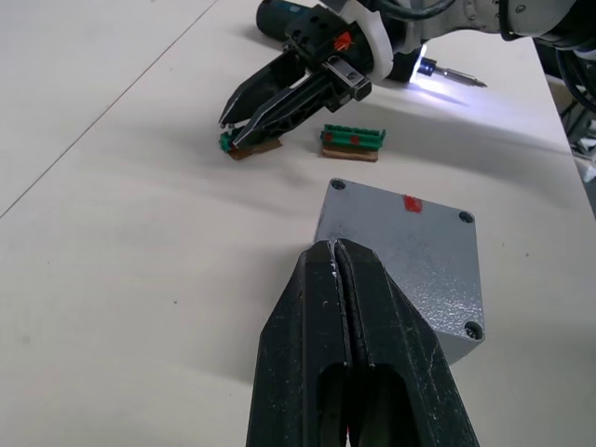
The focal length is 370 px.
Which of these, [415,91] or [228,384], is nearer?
[228,384]

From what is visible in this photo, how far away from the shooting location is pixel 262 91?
0.253 meters

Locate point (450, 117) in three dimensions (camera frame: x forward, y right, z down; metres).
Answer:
(0.318, 0.131, -0.091)

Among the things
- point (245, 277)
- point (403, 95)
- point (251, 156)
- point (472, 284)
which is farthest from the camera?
point (403, 95)

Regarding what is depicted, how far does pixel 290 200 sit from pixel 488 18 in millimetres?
166

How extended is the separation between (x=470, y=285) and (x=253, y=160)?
15.6 cm

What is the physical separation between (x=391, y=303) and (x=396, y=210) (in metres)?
0.113

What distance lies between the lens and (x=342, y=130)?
0.253m

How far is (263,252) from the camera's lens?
20.7 centimetres

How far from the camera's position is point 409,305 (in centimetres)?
6.6

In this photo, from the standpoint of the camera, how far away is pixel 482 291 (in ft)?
0.674

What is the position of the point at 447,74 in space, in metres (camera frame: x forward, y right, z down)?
(0.347, 0.141, -0.142)

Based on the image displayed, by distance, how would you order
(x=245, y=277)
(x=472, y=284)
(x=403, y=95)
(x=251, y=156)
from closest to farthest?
(x=472, y=284) < (x=245, y=277) < (x=251, y=156) < (x=403, y=95)

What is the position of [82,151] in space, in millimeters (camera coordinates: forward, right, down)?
(240, -143, -47)

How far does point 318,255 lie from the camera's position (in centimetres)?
8.1

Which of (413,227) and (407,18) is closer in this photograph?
(413,227)

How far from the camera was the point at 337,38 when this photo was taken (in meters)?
0.222

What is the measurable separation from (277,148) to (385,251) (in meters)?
0.131

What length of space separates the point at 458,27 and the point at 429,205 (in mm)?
138

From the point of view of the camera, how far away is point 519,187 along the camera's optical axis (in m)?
0.273

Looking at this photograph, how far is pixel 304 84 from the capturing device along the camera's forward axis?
230mm

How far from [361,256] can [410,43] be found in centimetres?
22.4
